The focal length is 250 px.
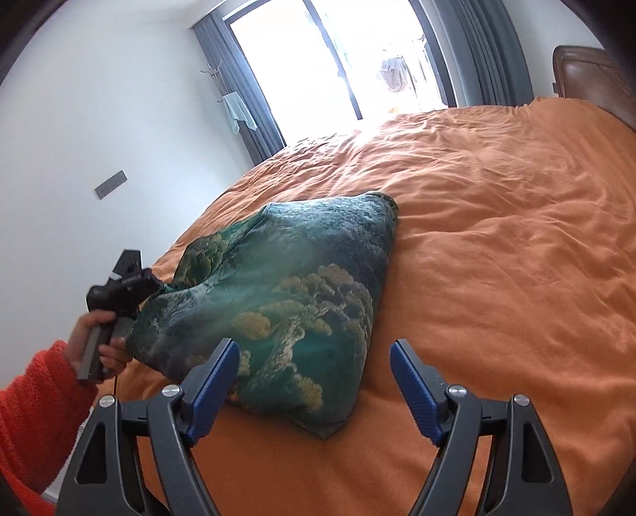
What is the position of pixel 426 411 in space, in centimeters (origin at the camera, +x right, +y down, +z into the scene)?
(4.1, 5.0, 7.1)

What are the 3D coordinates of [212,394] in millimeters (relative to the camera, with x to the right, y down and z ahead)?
(-40, 48, 81)

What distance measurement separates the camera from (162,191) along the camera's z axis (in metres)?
1.537

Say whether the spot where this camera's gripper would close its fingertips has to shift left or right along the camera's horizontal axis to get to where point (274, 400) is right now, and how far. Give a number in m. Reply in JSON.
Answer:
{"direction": "left", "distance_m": 0.032}

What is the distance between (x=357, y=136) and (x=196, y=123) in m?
1.702

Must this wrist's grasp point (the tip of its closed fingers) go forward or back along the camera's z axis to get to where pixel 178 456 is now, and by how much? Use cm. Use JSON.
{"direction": "back", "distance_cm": 8.5}

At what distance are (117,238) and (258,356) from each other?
1653 millimetres

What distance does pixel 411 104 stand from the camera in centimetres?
204.8

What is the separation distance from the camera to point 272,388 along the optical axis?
171 millimetres

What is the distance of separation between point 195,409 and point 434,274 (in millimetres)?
270

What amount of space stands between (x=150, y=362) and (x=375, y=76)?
2910 millimetres

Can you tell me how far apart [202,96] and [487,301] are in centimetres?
262.1

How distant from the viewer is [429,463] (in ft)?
0.408

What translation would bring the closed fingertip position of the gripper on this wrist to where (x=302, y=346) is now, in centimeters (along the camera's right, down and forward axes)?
(-1.0, 2.3, 6.0)

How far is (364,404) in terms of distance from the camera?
186 millimetres

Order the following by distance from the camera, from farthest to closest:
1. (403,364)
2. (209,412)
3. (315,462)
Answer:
(315,462) → (403,364) → (209,412)

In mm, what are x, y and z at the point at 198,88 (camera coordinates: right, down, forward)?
(-1115, -1786, 1649)

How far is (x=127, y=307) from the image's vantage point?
26.8 centimetres

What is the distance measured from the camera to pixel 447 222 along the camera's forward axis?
318mm

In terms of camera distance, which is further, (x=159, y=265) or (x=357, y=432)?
(x=159, y=265)

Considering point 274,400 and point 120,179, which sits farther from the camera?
point 120,179

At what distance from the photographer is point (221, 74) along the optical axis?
1.679m

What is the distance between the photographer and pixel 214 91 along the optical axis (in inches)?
71.25

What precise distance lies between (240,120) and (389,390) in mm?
2496

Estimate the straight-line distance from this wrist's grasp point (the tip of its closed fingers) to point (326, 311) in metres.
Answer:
0.083

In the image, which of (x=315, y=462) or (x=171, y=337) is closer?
(x=315, y=462)

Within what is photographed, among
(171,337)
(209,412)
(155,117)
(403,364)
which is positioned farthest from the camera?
(155,117)
